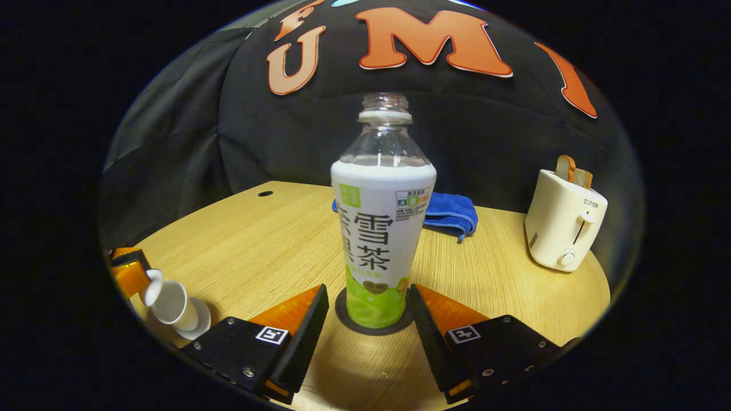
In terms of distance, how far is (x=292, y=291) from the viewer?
18.9 cm

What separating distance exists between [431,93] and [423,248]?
1.286 feet

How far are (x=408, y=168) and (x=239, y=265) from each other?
293 mm

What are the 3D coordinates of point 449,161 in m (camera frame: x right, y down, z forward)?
(0.200, -0.135, 0.400)

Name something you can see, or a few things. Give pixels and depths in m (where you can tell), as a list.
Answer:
- water bottle [381,228]
- cream toaster [562,220]
- folded blue cloth [454,212]
- dark round coaster [341,311]: 0.157 m

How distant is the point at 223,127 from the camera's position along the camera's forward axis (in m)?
0.555

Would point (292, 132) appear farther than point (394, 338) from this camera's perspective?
Yes

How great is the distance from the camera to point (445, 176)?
0.420 meters

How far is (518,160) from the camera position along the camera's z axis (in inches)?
12.37

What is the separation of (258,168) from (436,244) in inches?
30.65

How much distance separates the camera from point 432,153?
16.15 inches

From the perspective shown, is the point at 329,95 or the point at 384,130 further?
the point at 329,95

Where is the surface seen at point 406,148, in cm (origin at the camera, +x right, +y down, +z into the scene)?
(1.9, -3.4, 8.2)

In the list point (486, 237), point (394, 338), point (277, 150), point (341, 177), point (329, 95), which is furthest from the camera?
point (277, 150)

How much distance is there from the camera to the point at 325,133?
21.62 inches

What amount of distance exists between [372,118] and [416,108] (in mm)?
386

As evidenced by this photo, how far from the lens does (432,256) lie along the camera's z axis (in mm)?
245

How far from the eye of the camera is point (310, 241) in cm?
29.6
